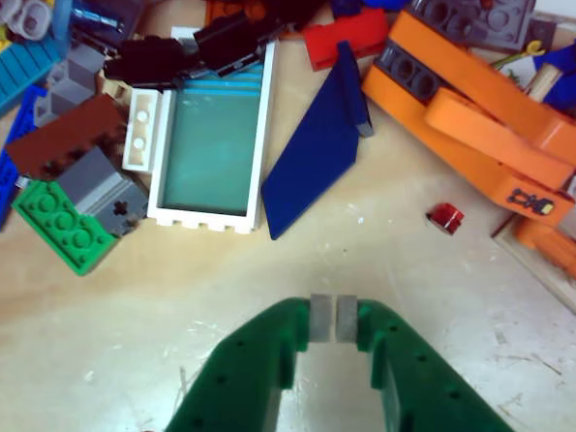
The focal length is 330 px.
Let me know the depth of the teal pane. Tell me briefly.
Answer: In this image, the depth of the teal pane is roughly 4.6 inches.
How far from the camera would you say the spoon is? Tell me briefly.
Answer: I can't tell, because I don't see any spoon.
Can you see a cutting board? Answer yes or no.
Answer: No.
